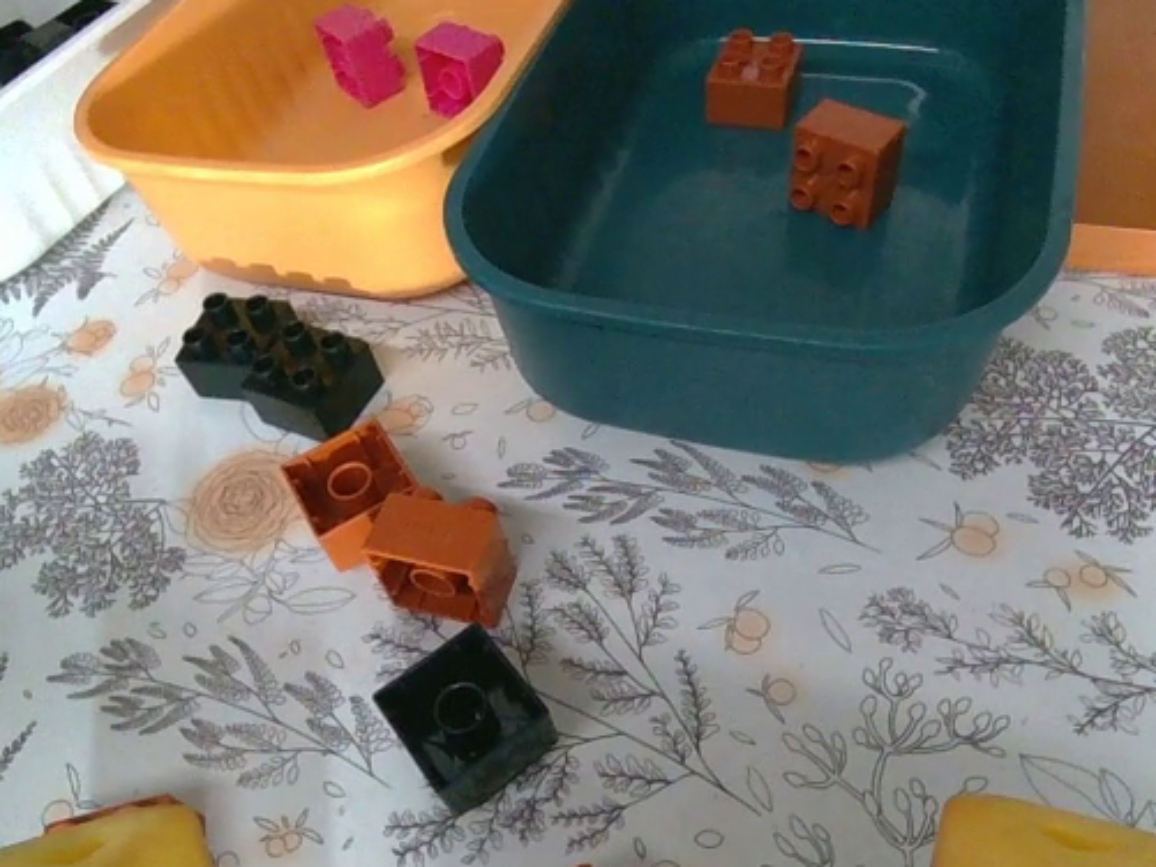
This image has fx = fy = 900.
Prompt: How wide should I open the fingers to get around the orange-brown brick at (755,72)?
a) 3.4 cm
b) 2.3 cm
Response: a) 3.4 cm

Prompt: Report the depth value at the orange-brown brick at (755,72).
a) 34.6 cm
b) 11.2 cm
c) 60.9 cm
d) 19.7 cm
Response: a) 34.6 cm

Prompt: Compute the depth of the dark teal tray in camera coordinates.
a) 7.0 cm
b) 32.1 cm
c) 68.6 cm
d) 15.0 cm
Response: b) 32.1 cm

